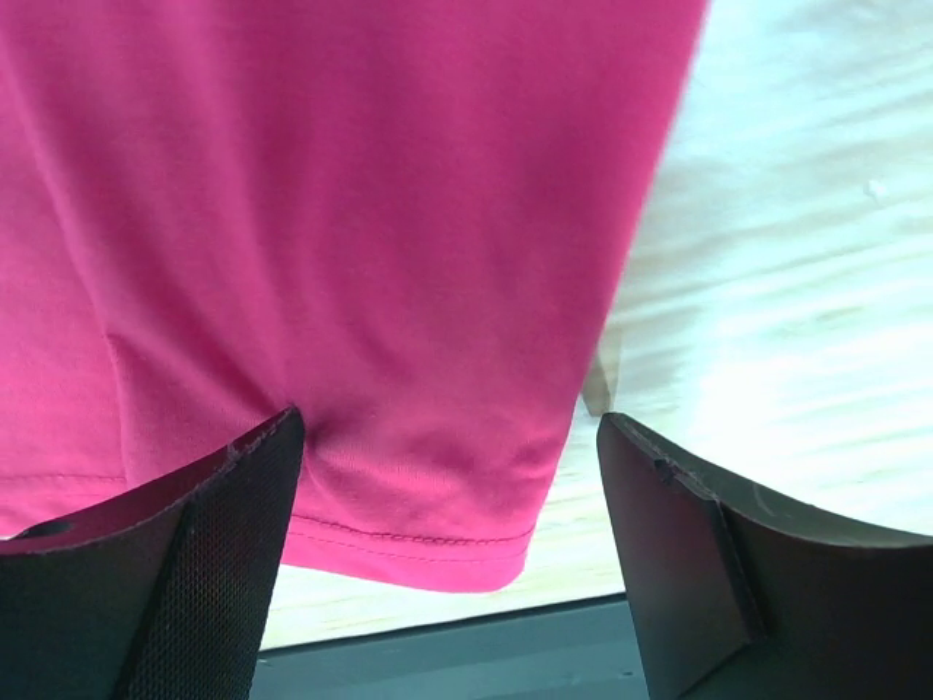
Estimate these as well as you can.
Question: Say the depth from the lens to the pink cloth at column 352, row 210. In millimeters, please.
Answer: 113

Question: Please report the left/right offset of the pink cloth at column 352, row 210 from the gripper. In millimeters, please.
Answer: left: 20

